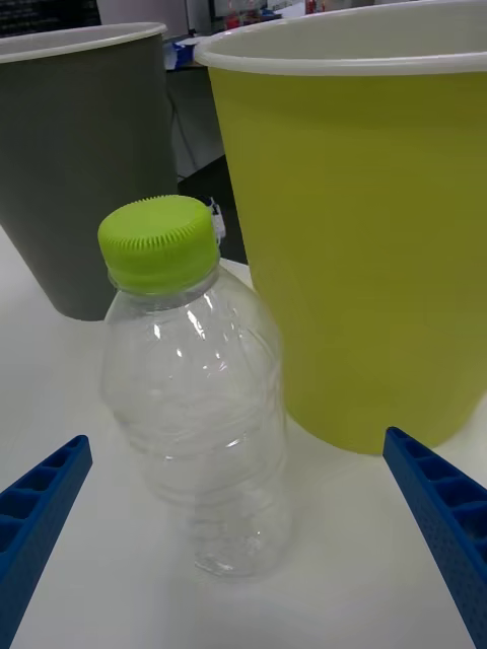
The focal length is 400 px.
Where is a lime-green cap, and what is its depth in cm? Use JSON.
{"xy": [162, 244], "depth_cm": 9.8}
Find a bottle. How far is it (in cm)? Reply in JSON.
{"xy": [195, 372], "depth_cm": 11.4}
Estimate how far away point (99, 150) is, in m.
0.295
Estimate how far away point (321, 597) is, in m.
0.209
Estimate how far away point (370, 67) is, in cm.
10.8
